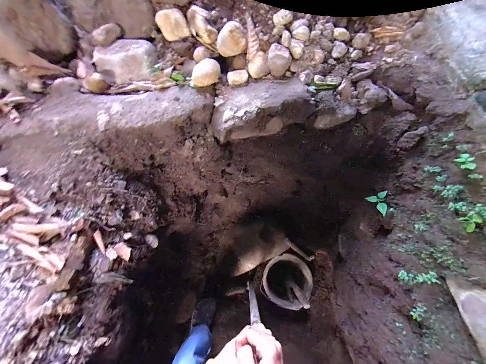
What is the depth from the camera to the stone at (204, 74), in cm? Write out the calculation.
Edges: (191, 73), (221, 73)
Actual size parallel to the image plane ≈ 7.4 cm
Size in pixels = 221 - 191 = 30 px
Focal length ≈ 220 px
Distance from the camera = focal length · actual size / size in pixels = 220 · 7.4 / 30 = 54.3 cm
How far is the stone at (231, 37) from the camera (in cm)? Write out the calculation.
Edges: (231, 20), (231, 56)
Actual size parallel to the image plane ≈ 9.2 cm
Size in pixels = 56 - 20 = 36 px
Distance from the camera = focal length · actual size / size in pixels = 220 · 9.2 / 36 = 56.2 cm
